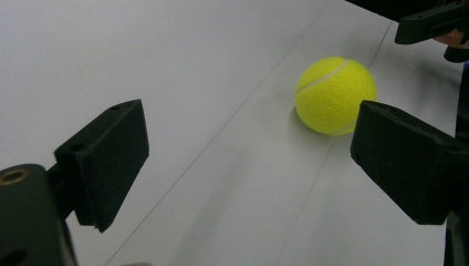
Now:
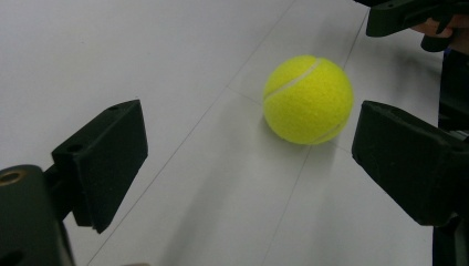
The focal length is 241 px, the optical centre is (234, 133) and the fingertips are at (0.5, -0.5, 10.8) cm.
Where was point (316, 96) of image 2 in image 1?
[345, 90]
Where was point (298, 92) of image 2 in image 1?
[329, 86]
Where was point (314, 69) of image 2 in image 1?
[344, 67]
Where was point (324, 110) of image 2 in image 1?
[351, 102]
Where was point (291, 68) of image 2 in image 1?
[323, 65]
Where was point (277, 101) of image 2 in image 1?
[309, 93]
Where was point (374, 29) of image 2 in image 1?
[402, 37]
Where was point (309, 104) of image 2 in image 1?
[338, 96]
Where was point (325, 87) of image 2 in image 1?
[353, 82]
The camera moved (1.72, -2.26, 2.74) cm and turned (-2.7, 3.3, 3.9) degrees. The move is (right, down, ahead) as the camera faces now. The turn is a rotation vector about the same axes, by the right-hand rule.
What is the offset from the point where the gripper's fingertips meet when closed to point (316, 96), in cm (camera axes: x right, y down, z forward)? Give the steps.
Same point in image 1: (345, 90)
Lens distortion: small
Corrected for the turn = (345, 90) rotated by (2.7, -3.3, -3.9) degrees = (326, 72)
Shift in y = 72 - 96 = -24 px
Pixels from centre = 72 - 133 = -61 px
Depth = (focal length * move down - pixels from centre * move ahead) / shift = (241 * (-2.26) - (-61) * 2.74) / (-24) = (-544.66 - (-167.14)) / (-24) = -377.52 / (-24) = 15.7 cm
Right of the camera = (x - centre x) * depth / focal length = (316 - 234) * 15.7 / 241 = 5.3 cm
Down from the camera = (y - centre y) * depth / focal length = (96 - 133) * 15.7 / 241 = -2.4 cm
Offset = (right, down, depth) - fingertips = (5.3, -2.4, 15.7) - (0.5, -0.5, 10.8) = (4.8, -1.9, 4.9) cm
If I closed now, would that point be between the fingertips? no
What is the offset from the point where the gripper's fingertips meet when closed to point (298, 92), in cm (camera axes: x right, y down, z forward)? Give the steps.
Same point in image 1: (329, 86)
Lens distortion: small
Corrected for the turn = (329, 86) rotated by (2.7, -3.3, -3.9) degrees = (311, 69)
Shift in y = 69 - 92 = -23 px
Pixels from centre = 69 - 133 = -64 px
Depth = (focal length * move down - pixels from centre * move ahead) / shift = (241 * (-2.26) - (-64) * 2.74) / (-23) = (-544.66 - (-175.36)) / (-23) = -369.3 / (-23) = 16.1 cm
Right of the camera = (x - centre x) * depth / focal length = (298 - 234) * 16.1 / 241 = 4.3 cm
Down from the camera = (y - centre y) * depth / focal length = (92 - 133) * 16.1 / 241 = -2.7 cm
Offset = (right, down, depth) - fingertips = (4.3, -2.7, 16.1) - (0.5, -0.5, 10.8) = (3.8, -2.2, 5.3) cm
If I closed now, would that point be between the fingertips? no
